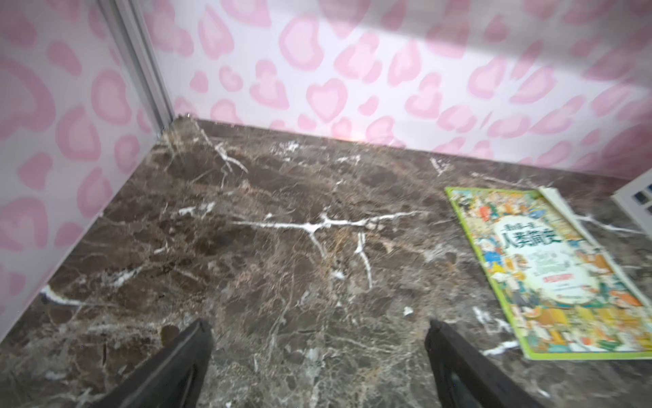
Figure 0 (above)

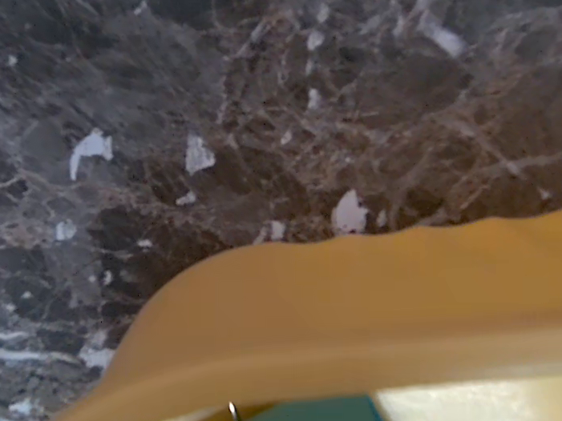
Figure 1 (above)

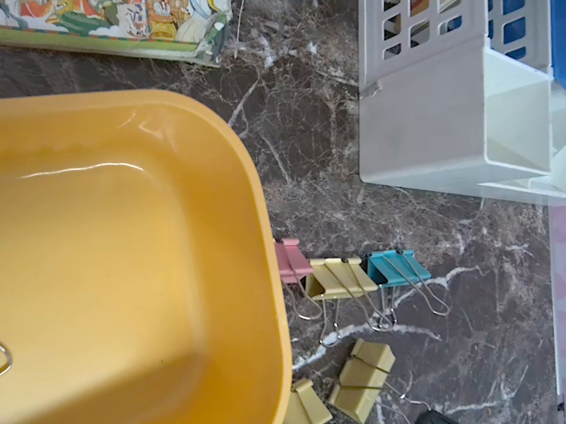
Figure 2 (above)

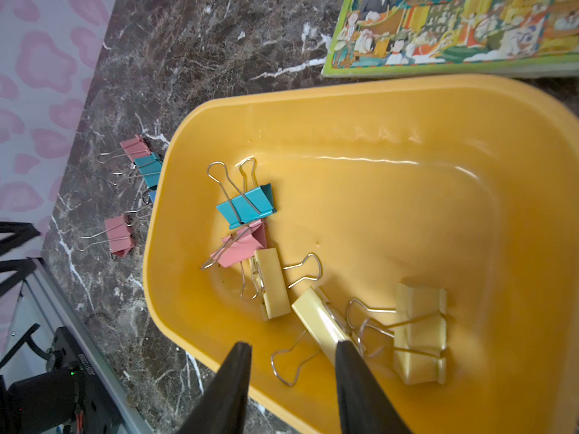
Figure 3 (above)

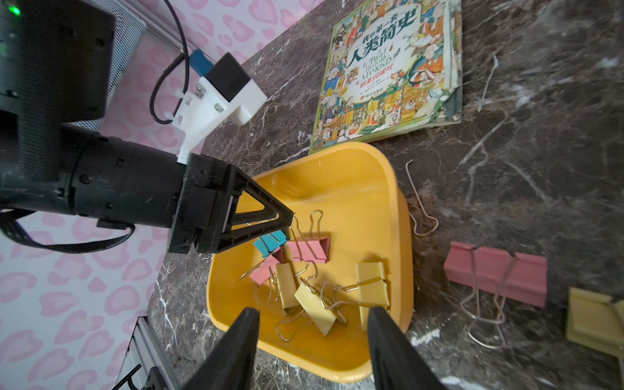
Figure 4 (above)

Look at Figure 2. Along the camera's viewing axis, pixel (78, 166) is 194 mm out.
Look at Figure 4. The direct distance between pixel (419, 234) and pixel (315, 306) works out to 114 mm.
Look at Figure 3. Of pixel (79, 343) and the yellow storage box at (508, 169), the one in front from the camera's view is the yellow storage box at (508, 169).
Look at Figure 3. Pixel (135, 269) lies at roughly 317 mm from the camera.
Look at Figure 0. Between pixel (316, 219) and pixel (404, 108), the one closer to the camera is pixel (316, 219).
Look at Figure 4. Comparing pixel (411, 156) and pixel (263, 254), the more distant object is pixel (263, 254).
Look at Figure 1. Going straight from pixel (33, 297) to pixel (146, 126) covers 50 mm.
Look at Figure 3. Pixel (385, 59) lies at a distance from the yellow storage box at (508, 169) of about 112 mm.
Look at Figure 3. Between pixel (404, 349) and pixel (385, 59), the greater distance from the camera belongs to pixel (385, 59).
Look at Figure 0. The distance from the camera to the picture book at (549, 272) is 296 mm.
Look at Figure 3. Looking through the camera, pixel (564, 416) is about 76 mm away.
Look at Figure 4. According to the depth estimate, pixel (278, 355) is 173 mm from the camera.
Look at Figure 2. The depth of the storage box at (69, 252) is 189 mm.
